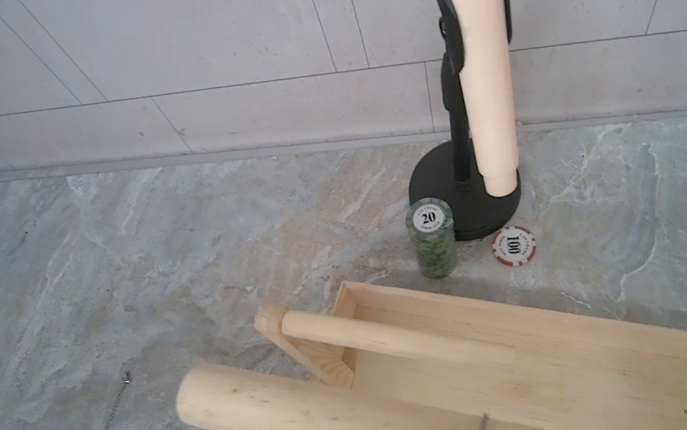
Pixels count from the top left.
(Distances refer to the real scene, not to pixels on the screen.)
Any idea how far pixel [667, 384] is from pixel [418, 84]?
About 353 millimetres.
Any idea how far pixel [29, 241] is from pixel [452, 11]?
About 595 millimetres.
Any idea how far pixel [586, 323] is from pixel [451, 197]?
About 170 millimetres.
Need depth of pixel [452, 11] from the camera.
About 250 millimetres.
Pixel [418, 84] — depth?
About 471 millimetres.
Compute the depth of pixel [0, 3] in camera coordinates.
About 493 millimetres.
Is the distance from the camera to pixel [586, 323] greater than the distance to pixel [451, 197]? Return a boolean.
False
